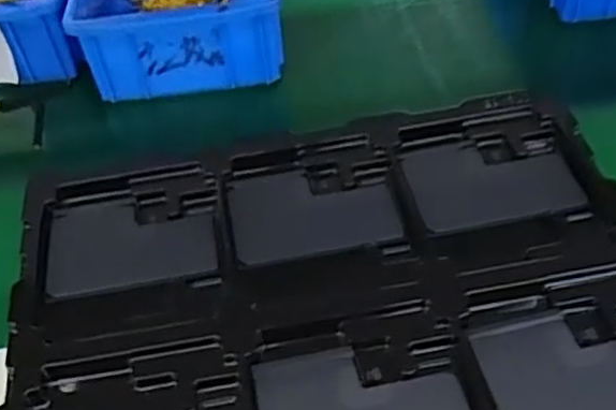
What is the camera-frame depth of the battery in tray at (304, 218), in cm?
40.8
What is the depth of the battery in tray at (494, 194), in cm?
41.3
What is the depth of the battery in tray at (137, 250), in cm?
40.6
